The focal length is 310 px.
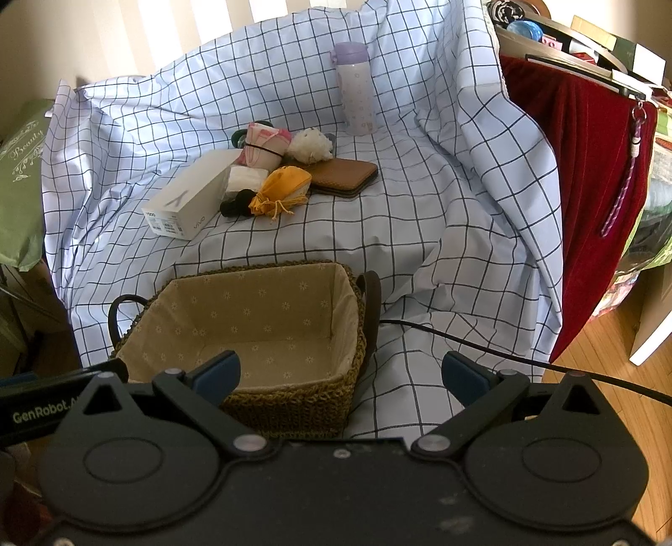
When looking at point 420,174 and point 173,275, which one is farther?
point 420,174

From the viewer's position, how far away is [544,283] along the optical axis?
327 millimetres

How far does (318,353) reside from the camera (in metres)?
0.359

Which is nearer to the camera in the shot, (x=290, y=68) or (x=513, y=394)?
(x=513, y=394)

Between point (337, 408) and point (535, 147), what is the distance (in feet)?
1.097

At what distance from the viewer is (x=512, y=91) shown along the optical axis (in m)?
0.300

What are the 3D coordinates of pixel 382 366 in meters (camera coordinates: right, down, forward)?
(0.036, 0.084, 0.284)

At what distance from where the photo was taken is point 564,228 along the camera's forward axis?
303 mm

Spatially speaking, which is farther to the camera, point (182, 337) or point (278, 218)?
point (278, 218)

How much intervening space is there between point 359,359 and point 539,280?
253 mm

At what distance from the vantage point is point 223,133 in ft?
1.977

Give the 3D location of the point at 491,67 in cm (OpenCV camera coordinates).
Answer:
(19.3, -27.3, 31.2)

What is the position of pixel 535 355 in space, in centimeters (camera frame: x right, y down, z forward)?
(26.4, 11.1, 36.6)

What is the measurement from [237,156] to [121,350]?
344 mm

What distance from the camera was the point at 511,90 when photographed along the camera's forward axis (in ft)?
0.989

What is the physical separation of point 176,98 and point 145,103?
102mm

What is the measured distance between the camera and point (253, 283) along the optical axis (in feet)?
1.171

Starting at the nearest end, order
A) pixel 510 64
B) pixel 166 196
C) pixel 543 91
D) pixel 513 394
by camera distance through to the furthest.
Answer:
pixel 513 394
pixel 543 91
pixel 510 64
pixel 166 196

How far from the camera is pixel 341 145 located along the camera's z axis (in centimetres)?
54.1

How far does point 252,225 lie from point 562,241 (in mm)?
381

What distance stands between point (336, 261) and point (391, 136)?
1.005ft

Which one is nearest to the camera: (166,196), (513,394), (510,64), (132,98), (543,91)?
(513,394)

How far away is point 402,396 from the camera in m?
0.247
